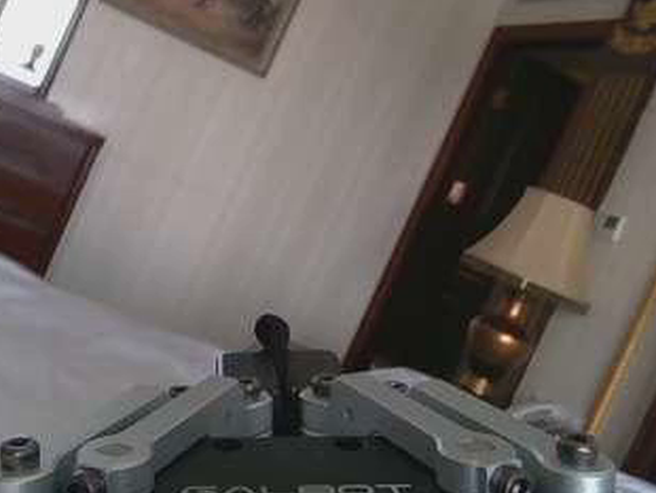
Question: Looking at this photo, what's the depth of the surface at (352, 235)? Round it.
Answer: Along the camera's viewing axis, the surface at (352, 235) is 403 centimetres out.

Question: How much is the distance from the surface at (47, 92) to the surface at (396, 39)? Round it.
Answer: The 3D distance between the surface at (47, 92) and the surface at (396, 39) comes to 162 centimetres.

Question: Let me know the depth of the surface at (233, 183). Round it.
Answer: From the viewpoint of this photo, the surface at (233, 183) is 375 centimetres away.

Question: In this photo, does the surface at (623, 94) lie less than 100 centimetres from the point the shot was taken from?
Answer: no

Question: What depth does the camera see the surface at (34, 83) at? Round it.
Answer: From where the picture was taken, the surface at (34, 83) is about 327 centimetres away.

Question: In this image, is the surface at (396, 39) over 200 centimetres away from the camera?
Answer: yes

